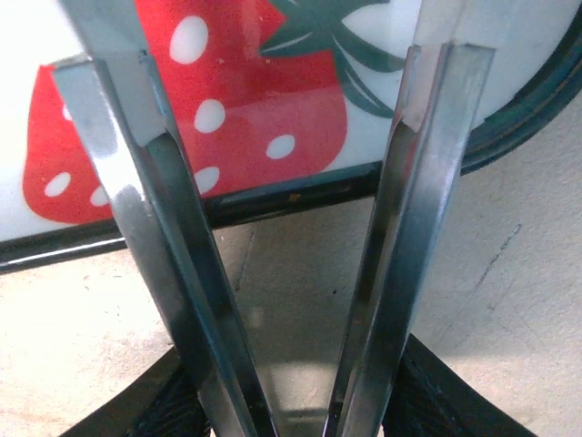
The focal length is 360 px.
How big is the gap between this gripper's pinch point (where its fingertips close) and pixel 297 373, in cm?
1.3

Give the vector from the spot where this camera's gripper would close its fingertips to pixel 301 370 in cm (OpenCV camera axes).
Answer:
(0.1, 1.1, 0.5)

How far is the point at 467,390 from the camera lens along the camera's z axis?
2.42 inches

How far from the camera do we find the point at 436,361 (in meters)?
0.070

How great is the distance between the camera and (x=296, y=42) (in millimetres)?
75

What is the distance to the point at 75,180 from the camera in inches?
3.01

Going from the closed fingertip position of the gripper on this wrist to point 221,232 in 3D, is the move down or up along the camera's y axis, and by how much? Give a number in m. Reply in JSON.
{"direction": "up", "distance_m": 0.029}

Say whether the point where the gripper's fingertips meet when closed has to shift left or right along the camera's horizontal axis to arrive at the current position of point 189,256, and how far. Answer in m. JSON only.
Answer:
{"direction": "left", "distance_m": 0.020}

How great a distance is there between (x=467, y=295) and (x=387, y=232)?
0.155 ft

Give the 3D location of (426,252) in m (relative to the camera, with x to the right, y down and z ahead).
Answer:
(0.022, 0.006, 0.058)

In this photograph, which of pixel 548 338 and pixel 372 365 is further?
pixel 548 338

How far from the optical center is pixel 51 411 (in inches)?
3.91

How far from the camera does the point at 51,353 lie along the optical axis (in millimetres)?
94

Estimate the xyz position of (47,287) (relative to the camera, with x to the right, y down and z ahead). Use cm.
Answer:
(-6.2, 1.8, 8.9)

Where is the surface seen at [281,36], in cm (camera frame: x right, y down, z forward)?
(-0.2, -3.8, 7.4)

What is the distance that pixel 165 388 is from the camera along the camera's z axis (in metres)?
0.063

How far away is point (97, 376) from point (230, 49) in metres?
0.092

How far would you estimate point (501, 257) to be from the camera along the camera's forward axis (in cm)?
9.4

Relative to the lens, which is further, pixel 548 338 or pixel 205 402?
pixel 548 338

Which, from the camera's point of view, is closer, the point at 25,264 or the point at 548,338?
the point at 25,264

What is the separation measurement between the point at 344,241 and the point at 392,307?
0.096 feet

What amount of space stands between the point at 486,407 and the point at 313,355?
0.050 metres

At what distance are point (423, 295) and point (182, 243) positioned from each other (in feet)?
0.219

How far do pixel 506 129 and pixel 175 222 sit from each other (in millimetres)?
65

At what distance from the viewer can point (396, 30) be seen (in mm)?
75
